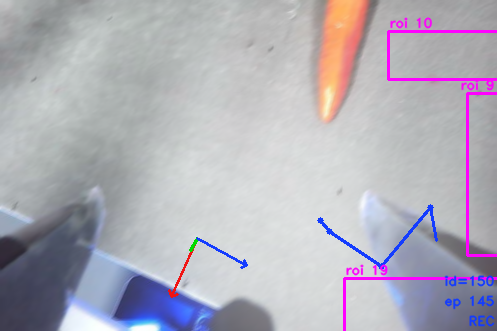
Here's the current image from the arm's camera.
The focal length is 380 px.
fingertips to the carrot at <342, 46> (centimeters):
26
